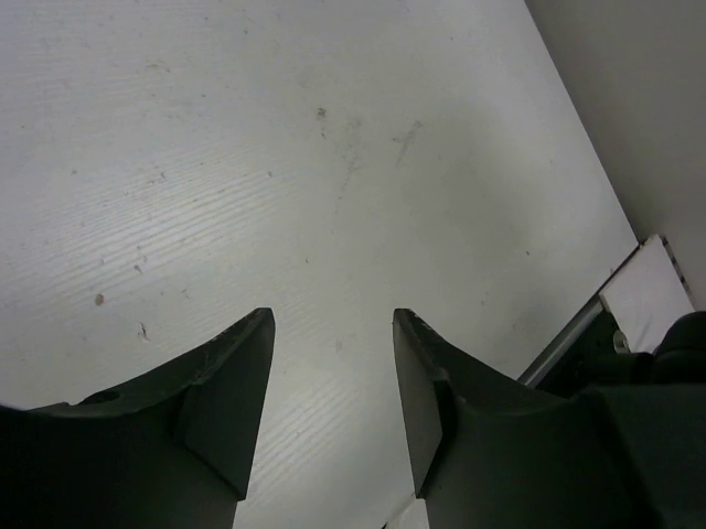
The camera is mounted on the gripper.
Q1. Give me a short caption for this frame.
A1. Open gripper over a scuffed pale surface

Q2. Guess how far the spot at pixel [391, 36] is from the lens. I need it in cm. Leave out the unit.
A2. 38.3

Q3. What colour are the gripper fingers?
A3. Black

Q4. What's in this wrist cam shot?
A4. Two gripper fingers point at a pale, scuffed flat surface with small specks on it, with a wall at the upper right and some dark and white items at the right edge.

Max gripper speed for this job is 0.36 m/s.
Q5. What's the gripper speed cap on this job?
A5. The gripper speed is capped at 0.36 m/s.

